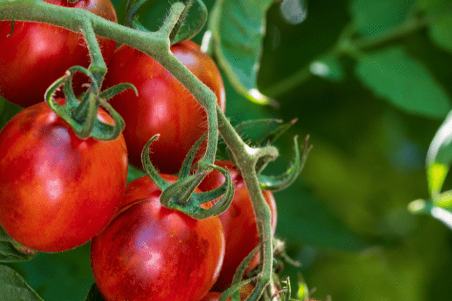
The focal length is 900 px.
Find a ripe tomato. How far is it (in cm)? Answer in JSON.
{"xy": [54, 180], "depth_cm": 23.3}
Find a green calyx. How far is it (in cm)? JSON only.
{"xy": [189, 184], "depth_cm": 24.3}
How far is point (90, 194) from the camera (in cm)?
23.7
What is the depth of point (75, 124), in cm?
22.8
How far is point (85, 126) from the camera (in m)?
0.224
